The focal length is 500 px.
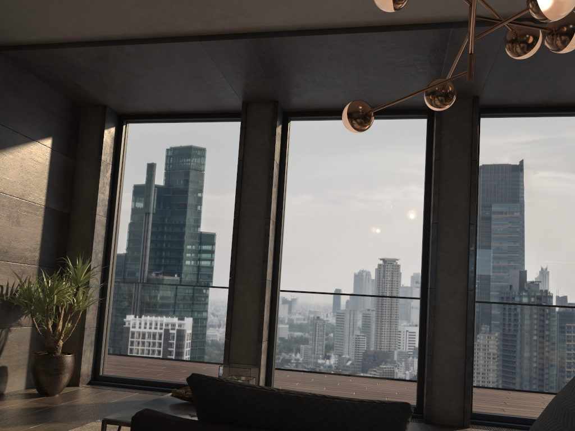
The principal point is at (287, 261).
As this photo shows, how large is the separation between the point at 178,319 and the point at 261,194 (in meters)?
1.60

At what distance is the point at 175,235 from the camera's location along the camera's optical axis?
539 centimetres

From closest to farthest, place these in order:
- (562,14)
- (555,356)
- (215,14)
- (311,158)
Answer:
(562,14) → (215,14) → (555,356) → (311,158)

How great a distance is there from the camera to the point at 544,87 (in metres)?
4.35

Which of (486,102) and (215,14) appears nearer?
(215,14)

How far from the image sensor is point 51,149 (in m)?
5.04

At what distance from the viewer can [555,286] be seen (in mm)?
4579

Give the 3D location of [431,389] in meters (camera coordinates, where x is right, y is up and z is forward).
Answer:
(1.28, -1.14, 4.42)

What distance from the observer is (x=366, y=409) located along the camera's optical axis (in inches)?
42.8

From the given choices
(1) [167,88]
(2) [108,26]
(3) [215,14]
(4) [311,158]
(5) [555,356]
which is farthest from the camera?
(4) [311,158]

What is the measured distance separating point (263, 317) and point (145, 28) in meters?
2.69

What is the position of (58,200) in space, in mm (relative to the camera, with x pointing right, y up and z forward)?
(-2391, 635, 5169)

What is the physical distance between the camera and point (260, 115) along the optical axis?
505cm

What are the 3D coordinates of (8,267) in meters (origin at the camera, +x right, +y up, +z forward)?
(-2.55, -0.06, 4.54)

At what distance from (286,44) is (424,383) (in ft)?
10.4

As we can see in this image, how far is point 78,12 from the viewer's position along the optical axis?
12.2 feet

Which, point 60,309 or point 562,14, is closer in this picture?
point 562,14

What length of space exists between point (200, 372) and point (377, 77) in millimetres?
3353

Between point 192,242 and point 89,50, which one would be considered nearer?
point 89,50

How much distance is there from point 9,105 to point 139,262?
1934 mm

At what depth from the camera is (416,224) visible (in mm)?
4885

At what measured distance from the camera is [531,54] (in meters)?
2.71

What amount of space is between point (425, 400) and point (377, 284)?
1.18 m
